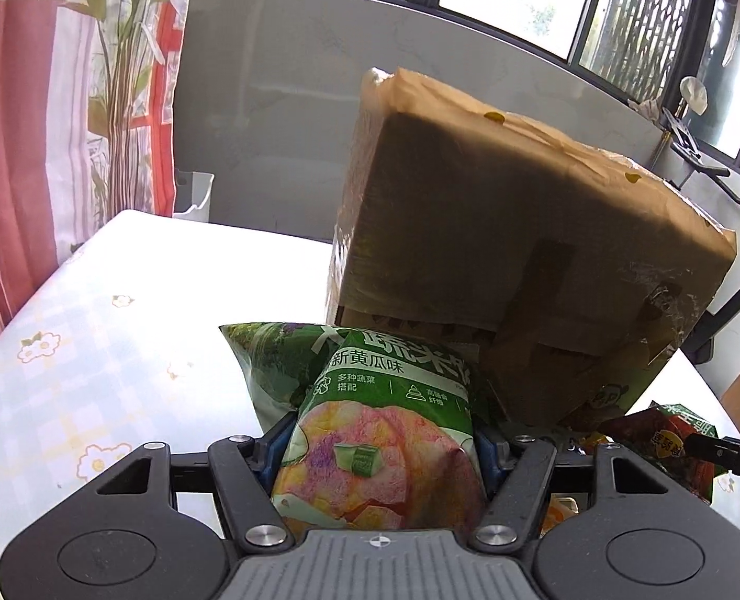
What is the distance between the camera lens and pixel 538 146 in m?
0.17

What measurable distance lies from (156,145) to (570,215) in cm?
70.1

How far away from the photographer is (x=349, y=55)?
46.75 inches

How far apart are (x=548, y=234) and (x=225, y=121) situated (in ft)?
4.48

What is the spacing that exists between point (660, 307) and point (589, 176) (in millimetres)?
132

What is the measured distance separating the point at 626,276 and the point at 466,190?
5.04 inches

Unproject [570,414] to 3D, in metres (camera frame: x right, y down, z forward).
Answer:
(0.174, 0.097, 0.297)

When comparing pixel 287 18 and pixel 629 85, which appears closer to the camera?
pixel 287 18

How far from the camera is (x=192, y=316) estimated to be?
1.096ft

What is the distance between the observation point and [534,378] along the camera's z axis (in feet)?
0.86

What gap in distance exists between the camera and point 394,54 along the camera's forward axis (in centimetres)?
120.5

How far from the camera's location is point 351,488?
0.09m

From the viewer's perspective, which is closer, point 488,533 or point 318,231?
point 488,533

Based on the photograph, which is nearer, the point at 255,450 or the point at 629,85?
the point at 255,450

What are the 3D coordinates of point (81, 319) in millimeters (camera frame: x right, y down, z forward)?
(-269, 12, 293)

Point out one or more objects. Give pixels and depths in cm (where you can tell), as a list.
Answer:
- green cucumber-flavour snack bag [383, 388]: 11.2 cm
- red curtain [17, 158]
- big brown cardboard box [519, 210]: 19.2 cm
- pale floral cloth [101, 341]: 27.9 cm

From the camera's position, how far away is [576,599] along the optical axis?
3.8 cm

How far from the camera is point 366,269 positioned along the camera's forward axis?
0.703 ft
